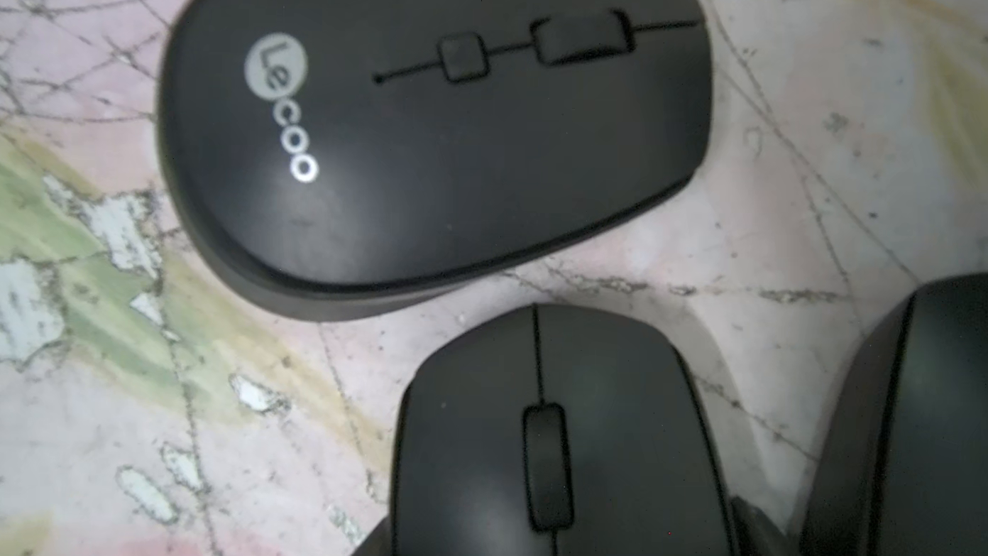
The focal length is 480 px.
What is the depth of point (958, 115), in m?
0.096
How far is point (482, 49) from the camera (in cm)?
7.1
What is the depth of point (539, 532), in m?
0.074
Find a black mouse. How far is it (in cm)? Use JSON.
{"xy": [437, 96], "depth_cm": 7.0}
